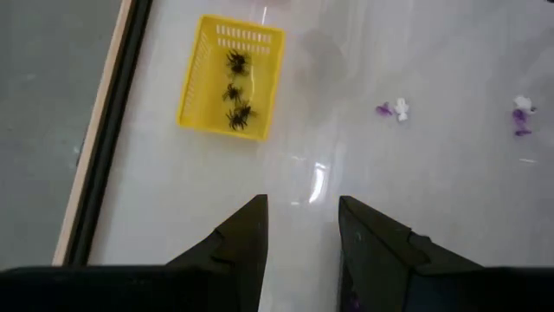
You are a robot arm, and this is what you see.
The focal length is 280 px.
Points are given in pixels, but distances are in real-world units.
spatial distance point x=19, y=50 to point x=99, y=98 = 1.154 m
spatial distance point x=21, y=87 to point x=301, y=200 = 1.322 m
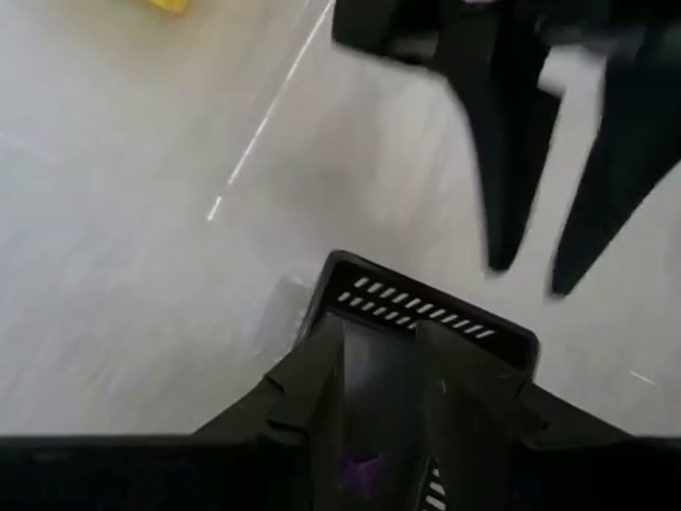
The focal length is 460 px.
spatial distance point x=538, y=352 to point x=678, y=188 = 0.219 m
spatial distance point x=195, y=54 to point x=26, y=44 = 0.084 m
